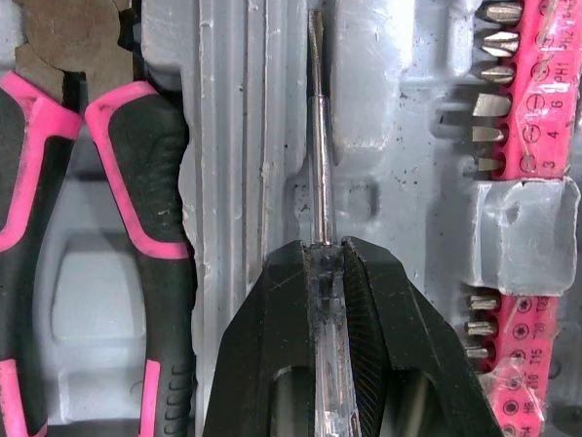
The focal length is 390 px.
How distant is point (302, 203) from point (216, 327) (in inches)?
1.62

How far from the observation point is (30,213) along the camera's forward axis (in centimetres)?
9.9

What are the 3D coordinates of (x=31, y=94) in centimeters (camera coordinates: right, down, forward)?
(-6.3, -3.0, 9.3)

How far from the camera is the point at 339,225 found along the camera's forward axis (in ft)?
0.364

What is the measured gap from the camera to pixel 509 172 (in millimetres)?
106

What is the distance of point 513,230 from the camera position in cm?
10.6

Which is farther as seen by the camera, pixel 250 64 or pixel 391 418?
pixel 250 64

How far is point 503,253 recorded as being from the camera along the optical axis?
0.107 meters

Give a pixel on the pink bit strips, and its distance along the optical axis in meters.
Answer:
[523,97], 0.103 meters

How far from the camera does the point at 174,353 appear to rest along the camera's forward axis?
0.106m

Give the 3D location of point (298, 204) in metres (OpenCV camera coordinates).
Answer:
(0.002, -0.004, 0.108)

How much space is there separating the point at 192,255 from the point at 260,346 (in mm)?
47

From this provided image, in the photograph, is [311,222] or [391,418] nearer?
[391,418]

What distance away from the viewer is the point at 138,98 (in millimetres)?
97

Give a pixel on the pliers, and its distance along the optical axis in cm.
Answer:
[143, 183], 9.9 cm

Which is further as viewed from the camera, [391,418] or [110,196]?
[110,196]

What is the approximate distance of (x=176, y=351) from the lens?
0.106 meters

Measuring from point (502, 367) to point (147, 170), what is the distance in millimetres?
114

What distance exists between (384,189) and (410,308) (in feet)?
0.164
